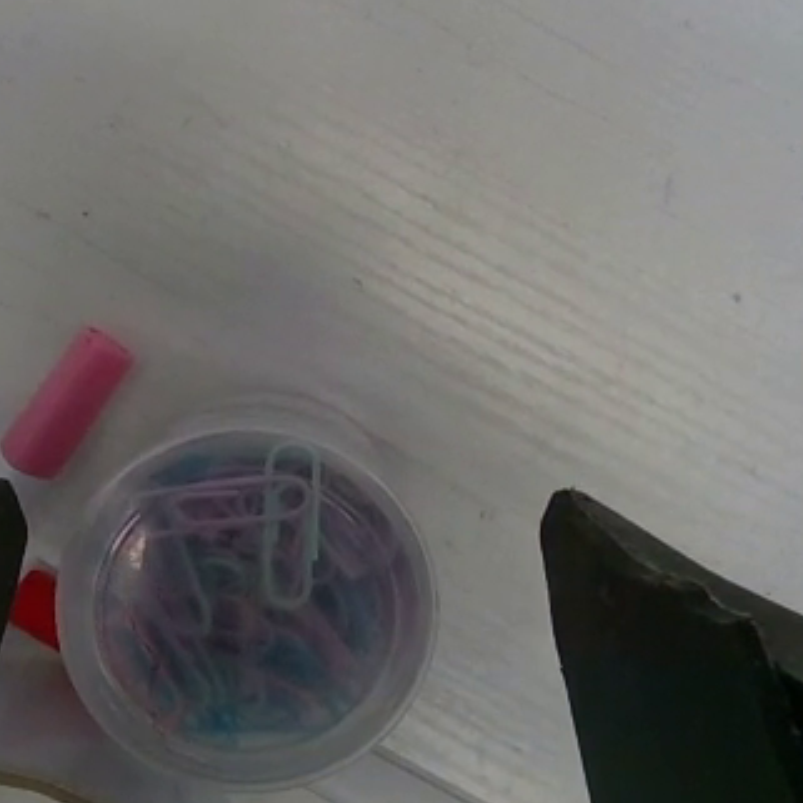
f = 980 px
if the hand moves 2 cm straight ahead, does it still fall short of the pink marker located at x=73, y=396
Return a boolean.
true
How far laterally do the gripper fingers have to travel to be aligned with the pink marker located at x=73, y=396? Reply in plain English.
Roughly 4.3 cm to the left for the pink marker located at x=73, y=396.
